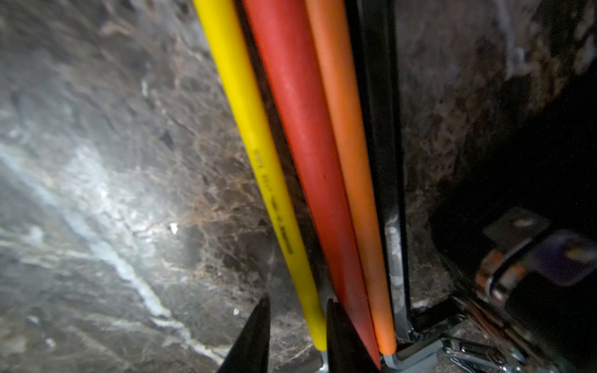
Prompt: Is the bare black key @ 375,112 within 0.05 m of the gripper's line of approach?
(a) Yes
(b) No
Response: b

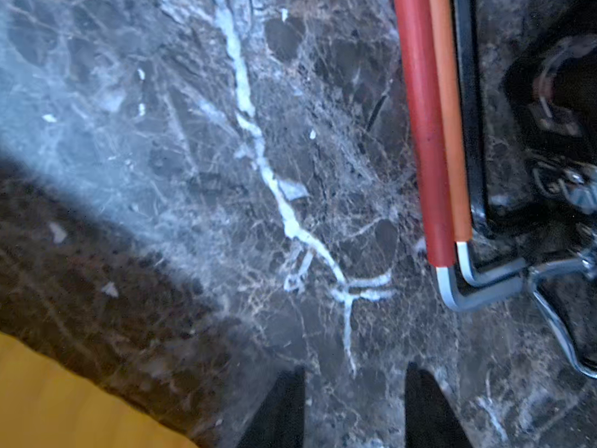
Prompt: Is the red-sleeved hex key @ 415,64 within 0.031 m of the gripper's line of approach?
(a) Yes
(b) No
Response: b

